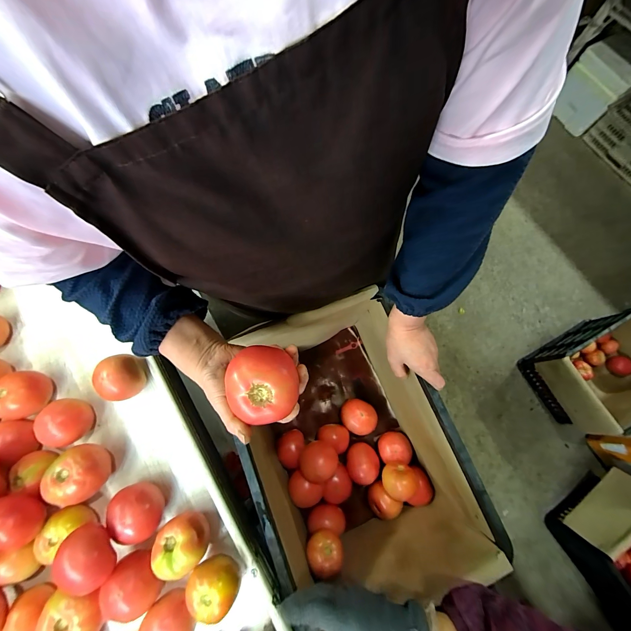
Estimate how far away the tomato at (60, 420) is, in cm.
49.4
